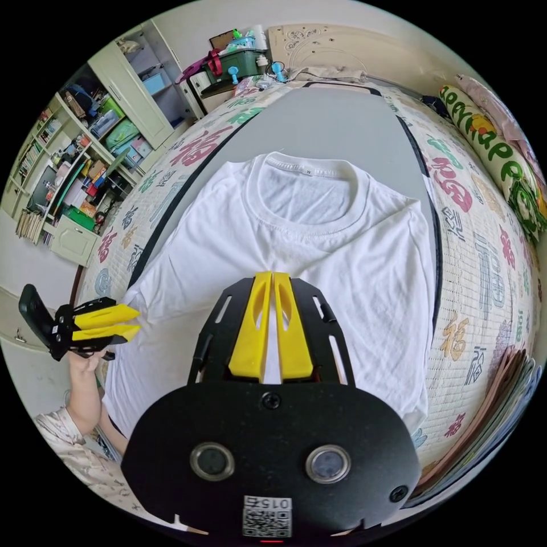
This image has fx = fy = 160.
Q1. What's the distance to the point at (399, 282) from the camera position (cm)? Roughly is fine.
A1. 16

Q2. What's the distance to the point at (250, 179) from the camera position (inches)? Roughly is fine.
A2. 10

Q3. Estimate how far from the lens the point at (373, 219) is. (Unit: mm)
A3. 195

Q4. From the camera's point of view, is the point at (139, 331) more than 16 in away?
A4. no

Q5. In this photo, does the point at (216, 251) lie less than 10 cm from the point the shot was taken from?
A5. no

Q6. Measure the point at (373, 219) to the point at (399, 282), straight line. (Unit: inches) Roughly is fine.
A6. 4

